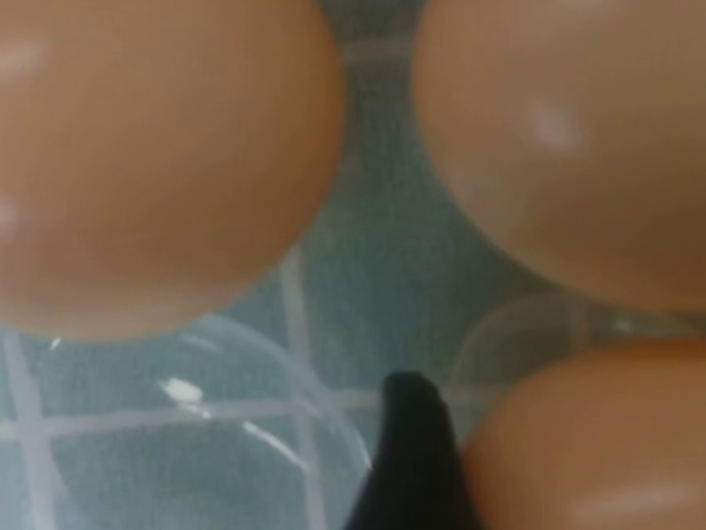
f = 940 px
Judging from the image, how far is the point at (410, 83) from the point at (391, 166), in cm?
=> 1.1cm
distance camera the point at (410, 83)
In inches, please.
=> 5.0in
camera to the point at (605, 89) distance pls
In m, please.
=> 0.089m
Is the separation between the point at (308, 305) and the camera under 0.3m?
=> Yes
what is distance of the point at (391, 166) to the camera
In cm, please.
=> 13.0cm
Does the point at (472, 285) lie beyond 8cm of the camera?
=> Yes
